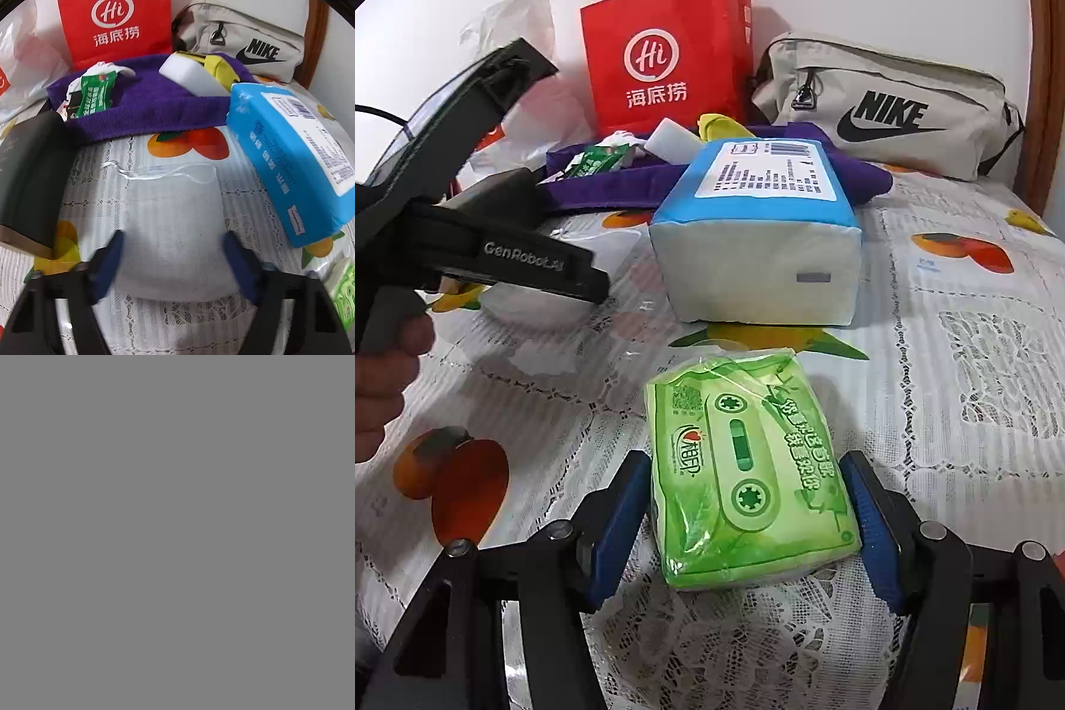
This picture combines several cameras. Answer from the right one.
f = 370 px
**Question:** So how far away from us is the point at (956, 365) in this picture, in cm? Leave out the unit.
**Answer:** 14

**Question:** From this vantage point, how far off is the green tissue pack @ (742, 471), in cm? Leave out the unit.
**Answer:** 10

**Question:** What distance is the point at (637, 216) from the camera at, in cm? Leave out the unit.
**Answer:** 29

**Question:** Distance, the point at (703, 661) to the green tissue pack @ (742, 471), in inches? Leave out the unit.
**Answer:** 2

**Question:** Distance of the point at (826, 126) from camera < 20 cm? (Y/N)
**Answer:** N

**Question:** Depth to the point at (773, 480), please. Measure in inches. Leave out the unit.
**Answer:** 4

